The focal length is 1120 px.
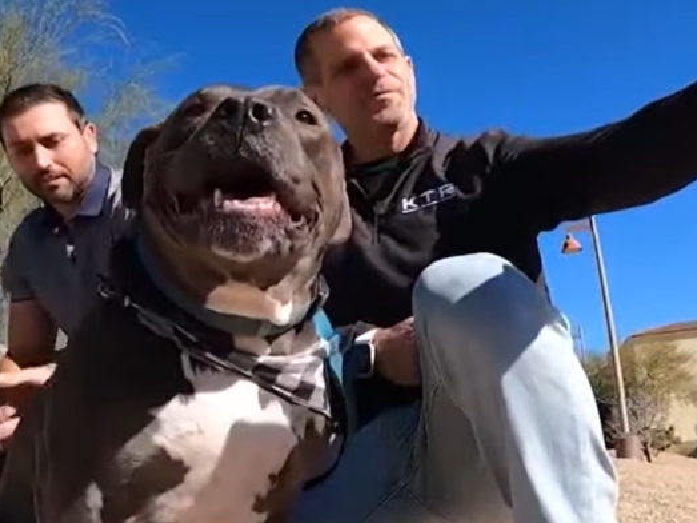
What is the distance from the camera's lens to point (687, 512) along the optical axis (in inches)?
448

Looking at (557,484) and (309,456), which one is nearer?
(557,484)

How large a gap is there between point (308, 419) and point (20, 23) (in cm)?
1275

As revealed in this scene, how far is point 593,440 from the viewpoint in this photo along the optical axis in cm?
188

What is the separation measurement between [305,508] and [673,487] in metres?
11.7

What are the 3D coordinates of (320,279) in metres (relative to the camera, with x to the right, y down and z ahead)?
(-0.07, 0.04, 2.64)

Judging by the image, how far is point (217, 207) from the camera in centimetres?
240

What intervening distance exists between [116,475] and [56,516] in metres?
0.14

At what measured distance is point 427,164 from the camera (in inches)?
107

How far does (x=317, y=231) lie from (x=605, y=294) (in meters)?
21.4

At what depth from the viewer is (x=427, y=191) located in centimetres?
265

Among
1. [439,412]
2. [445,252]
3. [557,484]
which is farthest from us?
[445,252]

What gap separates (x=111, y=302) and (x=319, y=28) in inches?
40.6

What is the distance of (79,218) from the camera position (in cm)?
320

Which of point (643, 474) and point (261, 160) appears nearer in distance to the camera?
point (261, 160)

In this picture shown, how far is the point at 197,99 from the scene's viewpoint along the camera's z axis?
260 centimetres

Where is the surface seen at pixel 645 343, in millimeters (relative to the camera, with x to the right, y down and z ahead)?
(17333, 4785, 66205)

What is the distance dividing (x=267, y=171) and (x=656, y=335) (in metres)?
72.3

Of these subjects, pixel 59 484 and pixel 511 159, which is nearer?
pixel 59 484

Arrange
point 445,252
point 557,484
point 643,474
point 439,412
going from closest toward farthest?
point 557,484, point 439,412, point 445,252, point 643,474

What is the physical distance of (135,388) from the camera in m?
2.22

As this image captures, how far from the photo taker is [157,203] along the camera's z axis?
8.08 feet

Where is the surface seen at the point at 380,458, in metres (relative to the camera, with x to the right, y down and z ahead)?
(0.07, 0.42, 2.41)
